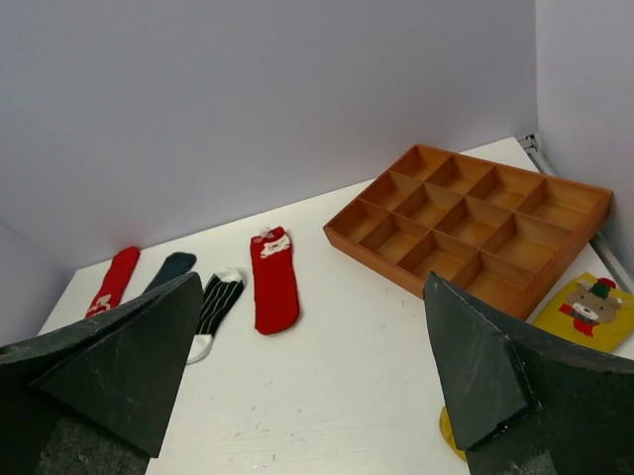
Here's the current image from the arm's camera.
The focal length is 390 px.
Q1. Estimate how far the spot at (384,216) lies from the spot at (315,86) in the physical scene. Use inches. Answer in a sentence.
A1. Taking depth into account, the spot at (315,86) and the spot at (384,216) are 10.3 inches apart.

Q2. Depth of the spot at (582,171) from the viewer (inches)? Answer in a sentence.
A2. The spot at (582,171) sits 23.5 inches from the camera.

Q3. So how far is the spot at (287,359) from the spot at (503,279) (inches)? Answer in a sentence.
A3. distance from the spot at (287,359) to the spot at (503,279) is roughly 13.1 inches

